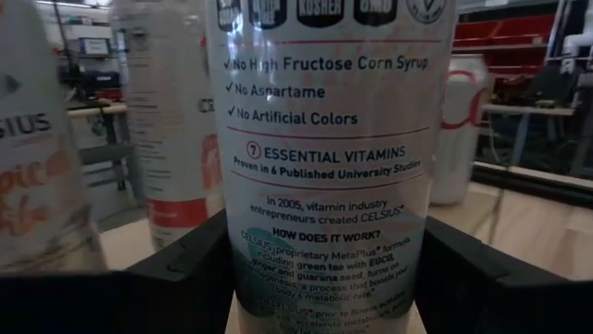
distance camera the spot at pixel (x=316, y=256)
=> 2.6 inches.
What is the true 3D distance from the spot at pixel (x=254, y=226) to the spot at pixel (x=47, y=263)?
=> 4.6 inches.
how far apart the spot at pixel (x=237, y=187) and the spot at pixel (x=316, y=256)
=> 0.9 inches.
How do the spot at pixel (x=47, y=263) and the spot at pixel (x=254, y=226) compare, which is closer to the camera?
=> The spot at pixel (x=254, y=226).
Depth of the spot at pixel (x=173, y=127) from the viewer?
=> 5.9 inches.
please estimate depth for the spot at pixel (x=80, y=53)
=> 135.6 inches.
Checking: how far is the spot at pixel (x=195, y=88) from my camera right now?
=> 5.9 inches.
